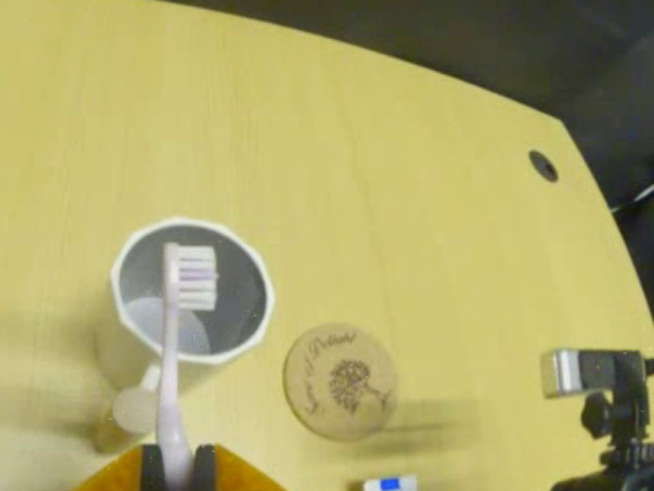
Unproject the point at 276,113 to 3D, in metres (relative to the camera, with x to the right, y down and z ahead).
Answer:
(-0.048, -0.157, 0.527)

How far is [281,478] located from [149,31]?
53.7 cm

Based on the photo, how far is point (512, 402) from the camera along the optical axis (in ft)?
1.48

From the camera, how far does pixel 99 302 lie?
327 mm

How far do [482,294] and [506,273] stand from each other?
5.8 centimetres

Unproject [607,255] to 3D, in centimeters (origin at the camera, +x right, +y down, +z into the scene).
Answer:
(42.4, 1.8, 68.4)

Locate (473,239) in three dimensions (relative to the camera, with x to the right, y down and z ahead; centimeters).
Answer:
(16.2, -0.6, 54.9)

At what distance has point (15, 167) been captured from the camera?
1.166 ft

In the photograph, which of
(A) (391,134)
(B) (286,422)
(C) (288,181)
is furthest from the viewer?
(A) (391,134)

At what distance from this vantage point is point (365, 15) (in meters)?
0.64

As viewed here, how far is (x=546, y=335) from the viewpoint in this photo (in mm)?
524

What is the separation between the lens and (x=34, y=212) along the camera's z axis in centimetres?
34.2

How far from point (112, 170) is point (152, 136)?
6.2cm

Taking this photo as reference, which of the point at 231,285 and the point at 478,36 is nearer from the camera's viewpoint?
the point at 231,285

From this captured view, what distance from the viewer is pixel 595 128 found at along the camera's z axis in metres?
0.84

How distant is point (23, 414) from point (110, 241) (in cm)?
16.1

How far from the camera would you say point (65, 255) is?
33.5 centimetres

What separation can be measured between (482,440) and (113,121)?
46.1cm

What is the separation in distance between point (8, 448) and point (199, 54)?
1.611 feet

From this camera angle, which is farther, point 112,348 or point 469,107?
point 469,107

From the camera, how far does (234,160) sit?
1.515ft

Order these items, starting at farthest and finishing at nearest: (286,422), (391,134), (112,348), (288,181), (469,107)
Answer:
(469,107), (391,134), (288,181), (286,422), (112,348)

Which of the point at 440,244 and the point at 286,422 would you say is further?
the point at 440,244
